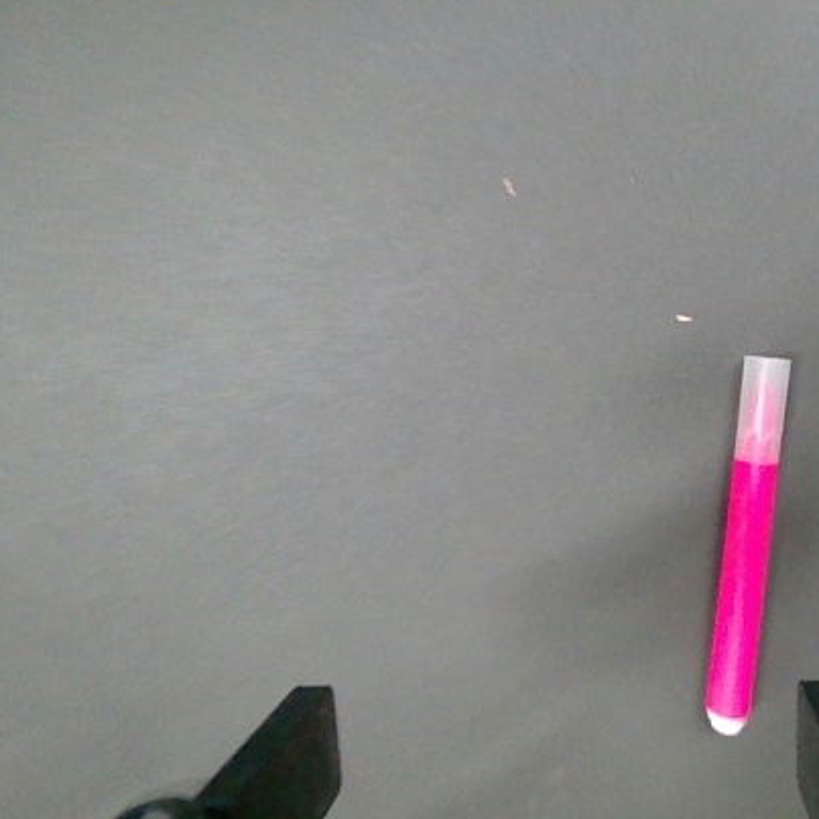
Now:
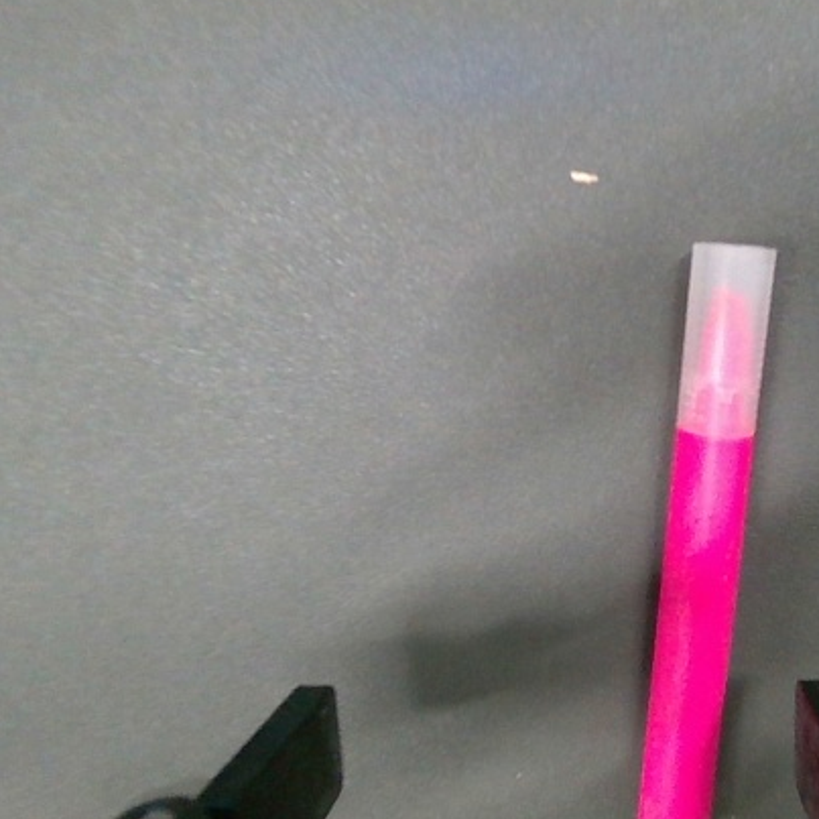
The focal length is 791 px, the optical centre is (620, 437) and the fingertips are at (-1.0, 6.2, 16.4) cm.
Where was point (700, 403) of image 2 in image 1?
[748, 444]
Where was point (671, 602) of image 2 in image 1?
[730, 557]
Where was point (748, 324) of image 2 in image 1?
[775, 400]
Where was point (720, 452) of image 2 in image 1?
[760, 471]
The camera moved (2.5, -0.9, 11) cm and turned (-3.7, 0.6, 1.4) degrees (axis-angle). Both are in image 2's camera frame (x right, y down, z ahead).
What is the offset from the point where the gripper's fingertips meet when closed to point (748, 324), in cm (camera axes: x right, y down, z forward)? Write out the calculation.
Same point in image 1: (775, 400)
Lens distortion: small
Without the rotation = (775, 400) rotated by (3.7, -0.6, -1.4) degrees = (766, 345)
Parallax in y = 345 − 324 = 21 px
Pixels from centre = 345 − 437 = -92 px
Depth = (focal length × move down − pixels from centre × move ahead) / parallax = (791 × (-0.9) − (-92) × 11) / 21 = (-711.9 − (-1012)) / 21 = 300.1 / 21 = 14.3 cm
Right of the camera = (x − centre x) × depth / focal length = (748 − 620) × 14.3 / 791 = 2.3 cm
Down from the camera = (y − centre y) × depth / focal length = (324 − 437) × 14.3 / 791 = -2.0 cm
From the fingertips = (right, down, depth) − fingertips = (2.3, -2.0, 14.3) − (-1.0, 6.2, 16.4) = (3.3, -8.2, -2.1) cm
Between the fingers? no
